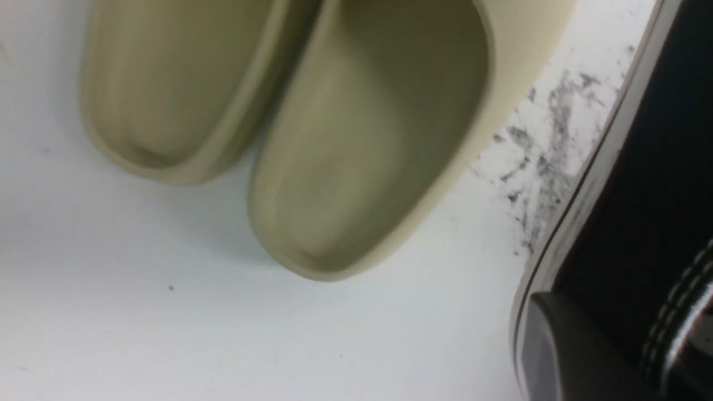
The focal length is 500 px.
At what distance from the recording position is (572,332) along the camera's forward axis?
100 millimetres

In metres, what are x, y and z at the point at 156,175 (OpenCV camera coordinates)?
(-0.107, -0.017, 0.272)

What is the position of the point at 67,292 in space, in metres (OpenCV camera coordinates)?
(-0.171, 0.051, 0.300)

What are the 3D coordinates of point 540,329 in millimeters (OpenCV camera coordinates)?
(40, 27, 110)

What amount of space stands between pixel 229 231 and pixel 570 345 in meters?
0.23

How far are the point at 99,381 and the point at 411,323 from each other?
0.618 feet

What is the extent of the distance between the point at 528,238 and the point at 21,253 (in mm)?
297

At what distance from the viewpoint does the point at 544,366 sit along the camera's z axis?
0.10m

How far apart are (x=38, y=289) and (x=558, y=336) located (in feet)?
1.00

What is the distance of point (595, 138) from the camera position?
28.1 centimetres

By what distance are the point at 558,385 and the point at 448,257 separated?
20.1 cm

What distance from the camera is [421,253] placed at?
289 mm

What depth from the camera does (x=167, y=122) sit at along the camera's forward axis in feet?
0.91

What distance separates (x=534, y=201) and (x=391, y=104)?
3.87 inches

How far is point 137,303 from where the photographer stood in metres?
0.30

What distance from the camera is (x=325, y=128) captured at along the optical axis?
26.8 cm

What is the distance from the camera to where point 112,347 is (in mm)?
301

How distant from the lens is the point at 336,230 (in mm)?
270
